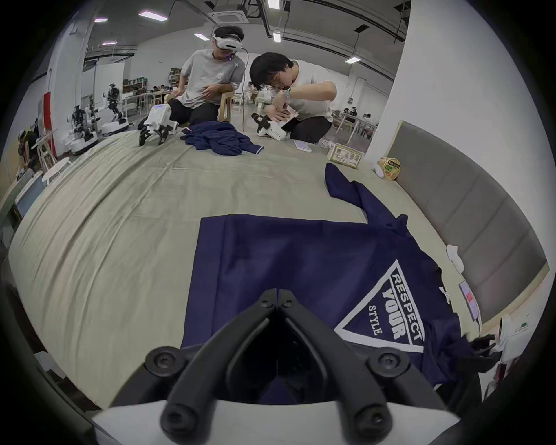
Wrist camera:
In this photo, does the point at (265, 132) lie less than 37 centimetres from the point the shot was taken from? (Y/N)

N

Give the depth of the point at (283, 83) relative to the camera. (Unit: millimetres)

about 734 millimetres

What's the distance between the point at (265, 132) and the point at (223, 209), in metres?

about 0.646 metres

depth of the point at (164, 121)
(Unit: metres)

about 0.537 metres

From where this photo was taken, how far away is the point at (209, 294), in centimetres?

about 20.5 centimetres

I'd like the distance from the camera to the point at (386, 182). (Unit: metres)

about 0.761 metres

